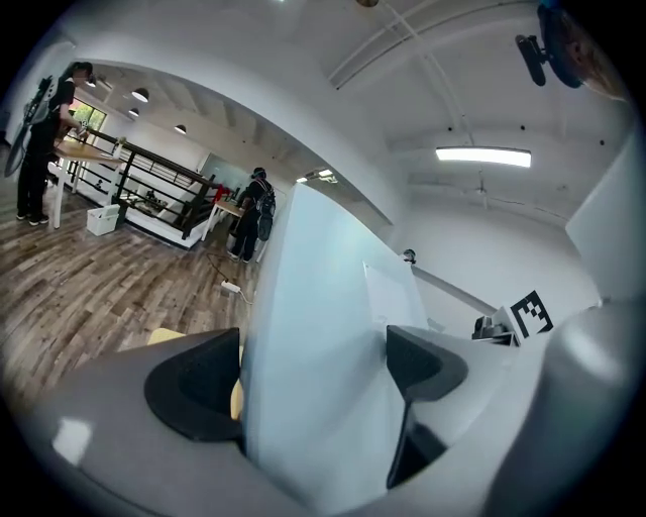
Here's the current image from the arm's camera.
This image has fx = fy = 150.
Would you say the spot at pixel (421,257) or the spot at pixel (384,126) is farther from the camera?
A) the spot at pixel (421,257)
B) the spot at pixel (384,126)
A)
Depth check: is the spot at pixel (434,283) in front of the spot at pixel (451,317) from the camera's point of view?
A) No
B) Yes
A)
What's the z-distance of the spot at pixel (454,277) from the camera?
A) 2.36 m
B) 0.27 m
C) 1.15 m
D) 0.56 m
A)
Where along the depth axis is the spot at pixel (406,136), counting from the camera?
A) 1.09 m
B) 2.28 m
B)
